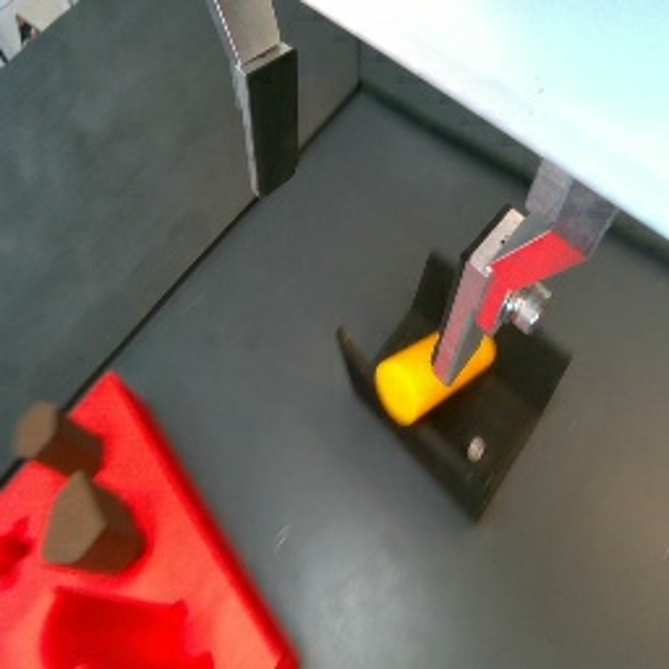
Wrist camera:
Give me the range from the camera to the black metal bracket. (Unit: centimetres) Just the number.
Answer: 30.0
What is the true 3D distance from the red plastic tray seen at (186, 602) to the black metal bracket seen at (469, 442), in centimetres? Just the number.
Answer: 21.0
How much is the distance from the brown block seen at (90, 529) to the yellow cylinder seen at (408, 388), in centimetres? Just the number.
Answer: 19.9
